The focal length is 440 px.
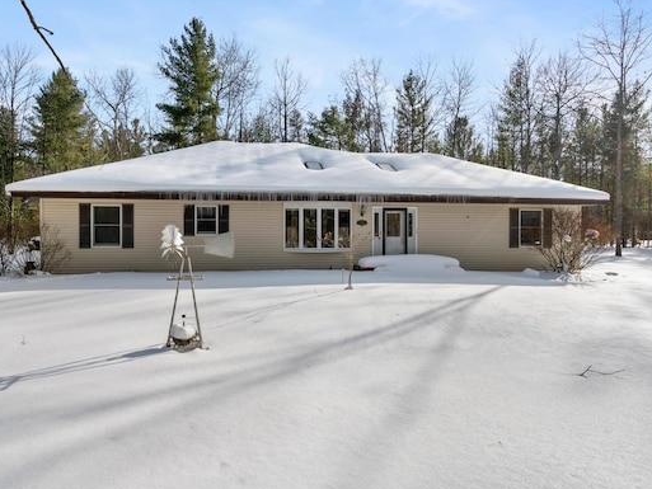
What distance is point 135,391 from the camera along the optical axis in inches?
143

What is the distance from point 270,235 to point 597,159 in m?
32.1

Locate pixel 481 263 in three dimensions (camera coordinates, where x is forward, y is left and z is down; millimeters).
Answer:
(14636, -5018, 613)

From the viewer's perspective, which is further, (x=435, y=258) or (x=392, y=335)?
(x=435, y=258)

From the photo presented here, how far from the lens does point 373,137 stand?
1211 inches

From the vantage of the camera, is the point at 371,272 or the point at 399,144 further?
the point at 399,144

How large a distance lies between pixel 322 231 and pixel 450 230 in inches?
166

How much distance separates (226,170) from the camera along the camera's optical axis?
1389 cm

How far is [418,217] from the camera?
14335 millimetres

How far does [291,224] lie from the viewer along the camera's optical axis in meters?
13.6

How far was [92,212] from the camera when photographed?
12.3 m

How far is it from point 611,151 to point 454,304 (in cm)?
3158

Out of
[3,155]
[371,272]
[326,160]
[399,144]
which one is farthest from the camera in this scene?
[399,144]

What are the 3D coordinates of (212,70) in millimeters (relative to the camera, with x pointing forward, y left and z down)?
(26619, 7044, -10820)

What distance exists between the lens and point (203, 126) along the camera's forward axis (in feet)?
84.4

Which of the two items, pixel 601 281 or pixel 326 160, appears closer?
pixel 601 281

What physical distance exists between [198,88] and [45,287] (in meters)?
19.2

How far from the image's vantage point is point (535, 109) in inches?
1153

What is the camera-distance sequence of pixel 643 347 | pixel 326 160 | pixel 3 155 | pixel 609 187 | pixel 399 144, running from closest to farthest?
pixel 643 347 < pixel 326 160 < pixel 3 155 < pixel 399 144 < pixel 609 187

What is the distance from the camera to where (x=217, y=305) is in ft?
23.8

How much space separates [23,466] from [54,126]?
93.9ft

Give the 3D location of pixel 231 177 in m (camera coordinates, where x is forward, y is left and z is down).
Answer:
(13.18, 2.89, -2.06)

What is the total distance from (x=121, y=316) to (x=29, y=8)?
4123 millimetres
